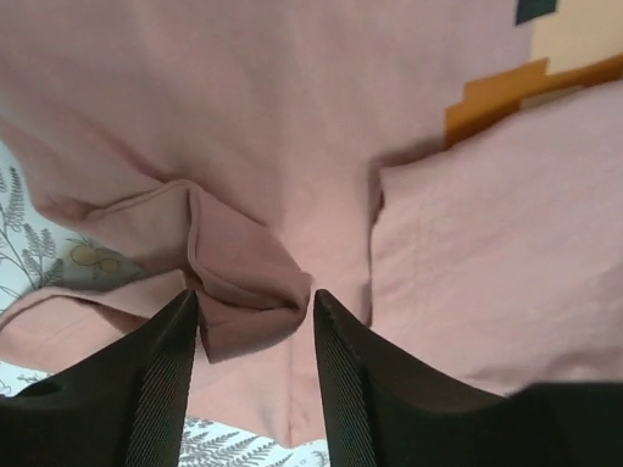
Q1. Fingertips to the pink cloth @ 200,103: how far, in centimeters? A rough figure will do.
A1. 6 cm

